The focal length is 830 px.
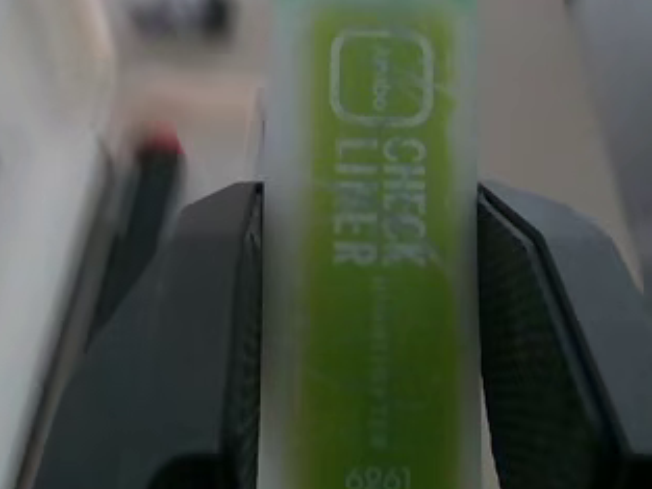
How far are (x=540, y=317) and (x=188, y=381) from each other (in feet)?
0.099

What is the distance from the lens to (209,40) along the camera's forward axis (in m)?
0.290

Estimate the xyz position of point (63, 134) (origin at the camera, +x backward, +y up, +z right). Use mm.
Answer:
(-263, 36, -85)

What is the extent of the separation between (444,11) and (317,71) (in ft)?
0.050

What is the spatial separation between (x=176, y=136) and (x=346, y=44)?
0.629 ft

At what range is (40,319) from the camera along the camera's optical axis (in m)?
0.230

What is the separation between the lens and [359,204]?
0.085 m

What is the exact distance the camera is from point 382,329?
0.278 ft

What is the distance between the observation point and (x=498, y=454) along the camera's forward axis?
0.084 meters

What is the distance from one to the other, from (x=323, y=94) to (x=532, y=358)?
0.109ft

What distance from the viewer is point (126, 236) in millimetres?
247

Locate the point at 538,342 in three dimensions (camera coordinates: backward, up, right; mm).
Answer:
(-72, -8, 18)

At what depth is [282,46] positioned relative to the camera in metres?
0.086

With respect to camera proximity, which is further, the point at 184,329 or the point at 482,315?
the point at 482,315

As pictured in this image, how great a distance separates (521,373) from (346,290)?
0.019 m

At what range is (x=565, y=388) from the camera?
65 millimetres

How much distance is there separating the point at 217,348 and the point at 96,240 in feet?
0.625

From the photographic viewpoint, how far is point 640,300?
7.0cm

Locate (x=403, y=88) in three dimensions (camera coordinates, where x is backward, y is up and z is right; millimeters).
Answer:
(-84, 16, 8)
